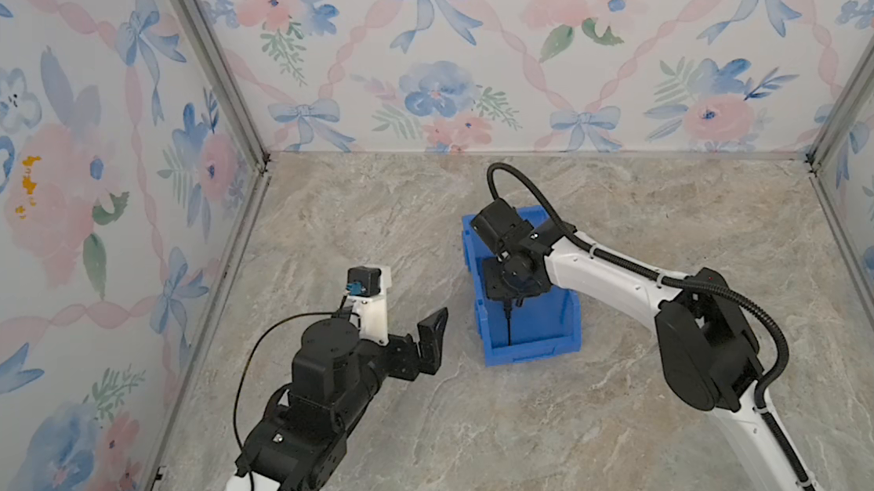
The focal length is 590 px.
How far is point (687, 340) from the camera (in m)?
0.585
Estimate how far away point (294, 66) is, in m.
1.096
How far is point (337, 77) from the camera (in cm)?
111.2
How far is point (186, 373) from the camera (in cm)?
98.0
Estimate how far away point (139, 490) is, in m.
0.868
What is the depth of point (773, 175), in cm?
119.4
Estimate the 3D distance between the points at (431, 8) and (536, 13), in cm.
18.1
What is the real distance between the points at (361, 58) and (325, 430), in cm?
70.6
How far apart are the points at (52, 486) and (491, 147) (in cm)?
88.1
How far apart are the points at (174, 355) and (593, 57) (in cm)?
88.9
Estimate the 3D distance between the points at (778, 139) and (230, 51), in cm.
110.3
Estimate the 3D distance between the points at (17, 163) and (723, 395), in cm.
78.5
